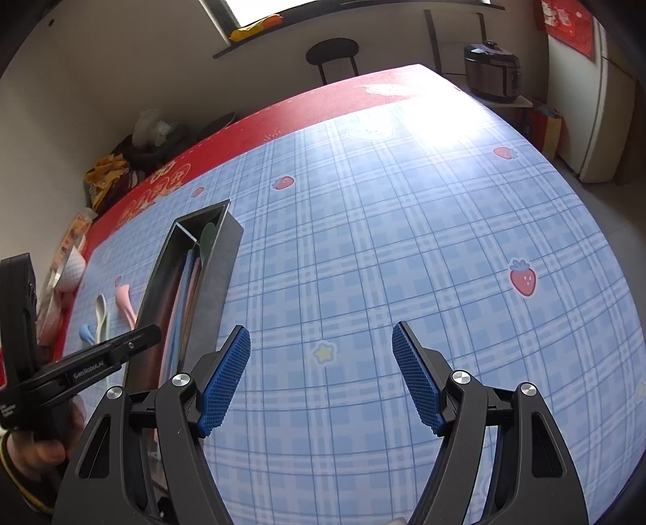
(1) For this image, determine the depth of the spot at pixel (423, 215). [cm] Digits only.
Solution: 19.9
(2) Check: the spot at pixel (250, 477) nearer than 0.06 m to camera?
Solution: no
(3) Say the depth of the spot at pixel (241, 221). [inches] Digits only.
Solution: 11.1
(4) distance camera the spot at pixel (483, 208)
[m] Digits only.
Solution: 0.180
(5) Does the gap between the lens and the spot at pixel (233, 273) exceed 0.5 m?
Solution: no
